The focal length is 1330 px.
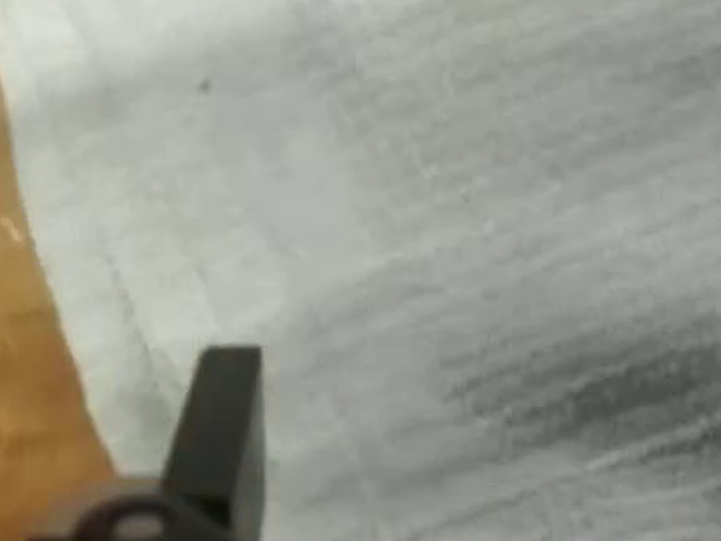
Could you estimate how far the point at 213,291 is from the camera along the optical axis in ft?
0.80

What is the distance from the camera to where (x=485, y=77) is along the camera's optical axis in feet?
0.71

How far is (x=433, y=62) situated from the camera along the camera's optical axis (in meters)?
0.22

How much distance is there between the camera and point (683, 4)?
0.21 meters

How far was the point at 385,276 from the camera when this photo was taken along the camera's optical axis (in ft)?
0.77

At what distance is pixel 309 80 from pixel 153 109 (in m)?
0.03

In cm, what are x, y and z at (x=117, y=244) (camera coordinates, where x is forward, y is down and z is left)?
(24.5, -0.5, 4.5)

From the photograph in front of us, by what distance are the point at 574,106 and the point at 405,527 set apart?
8.5 centimetres

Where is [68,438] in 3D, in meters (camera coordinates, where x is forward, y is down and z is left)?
(0.264, 0.033, 0.057)

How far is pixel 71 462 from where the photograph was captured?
26.6cm

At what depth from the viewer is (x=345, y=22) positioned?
0.22m

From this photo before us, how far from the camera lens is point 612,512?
9.35 inches

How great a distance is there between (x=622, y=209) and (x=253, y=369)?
0.09 meters

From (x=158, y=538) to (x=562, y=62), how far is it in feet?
0.41

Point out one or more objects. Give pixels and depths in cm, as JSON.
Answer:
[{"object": "white towel", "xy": [658, 95], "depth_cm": 21.2}]
